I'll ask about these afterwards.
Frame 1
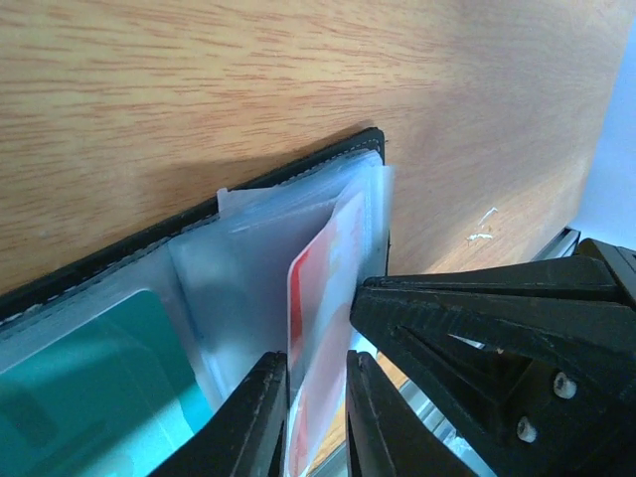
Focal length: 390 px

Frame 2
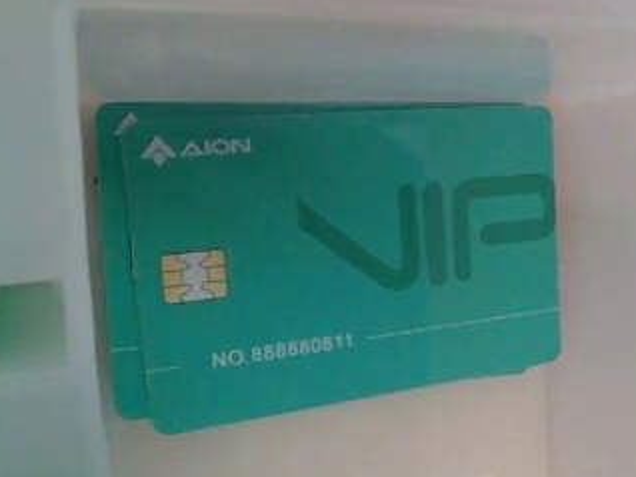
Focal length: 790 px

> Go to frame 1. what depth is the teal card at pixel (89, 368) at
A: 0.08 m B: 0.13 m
A
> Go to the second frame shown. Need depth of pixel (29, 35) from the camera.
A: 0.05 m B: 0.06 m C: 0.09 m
B
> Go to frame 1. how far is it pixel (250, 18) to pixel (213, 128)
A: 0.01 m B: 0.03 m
B
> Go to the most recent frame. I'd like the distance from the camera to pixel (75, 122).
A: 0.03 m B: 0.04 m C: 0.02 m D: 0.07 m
D
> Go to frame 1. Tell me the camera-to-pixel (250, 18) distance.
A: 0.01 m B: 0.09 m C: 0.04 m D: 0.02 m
B
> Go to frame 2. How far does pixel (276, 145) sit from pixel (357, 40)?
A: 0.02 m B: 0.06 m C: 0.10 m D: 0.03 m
B
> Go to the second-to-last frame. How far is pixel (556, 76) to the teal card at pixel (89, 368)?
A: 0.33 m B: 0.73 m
A
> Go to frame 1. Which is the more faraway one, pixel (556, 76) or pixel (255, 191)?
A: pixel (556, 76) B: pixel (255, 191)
A
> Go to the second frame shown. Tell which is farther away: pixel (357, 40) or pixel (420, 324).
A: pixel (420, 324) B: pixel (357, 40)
A
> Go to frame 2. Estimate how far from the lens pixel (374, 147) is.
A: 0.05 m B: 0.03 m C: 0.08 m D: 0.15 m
D
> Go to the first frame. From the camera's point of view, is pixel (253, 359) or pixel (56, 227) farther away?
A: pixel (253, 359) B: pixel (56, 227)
A
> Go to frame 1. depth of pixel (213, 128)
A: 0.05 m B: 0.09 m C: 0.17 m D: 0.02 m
B
